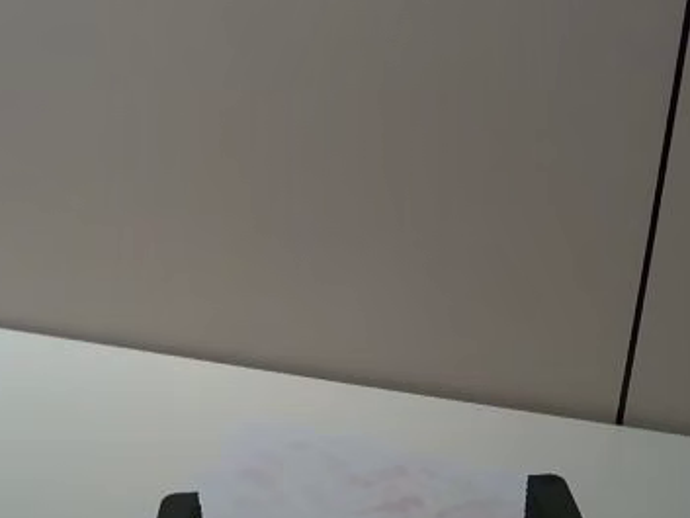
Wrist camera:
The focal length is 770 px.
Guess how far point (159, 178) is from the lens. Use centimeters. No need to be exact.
57

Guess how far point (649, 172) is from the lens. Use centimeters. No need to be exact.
48

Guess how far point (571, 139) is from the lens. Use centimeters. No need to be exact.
48

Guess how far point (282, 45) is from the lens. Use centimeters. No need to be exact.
51

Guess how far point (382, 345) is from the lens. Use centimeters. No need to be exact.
56

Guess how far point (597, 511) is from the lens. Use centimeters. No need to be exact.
44

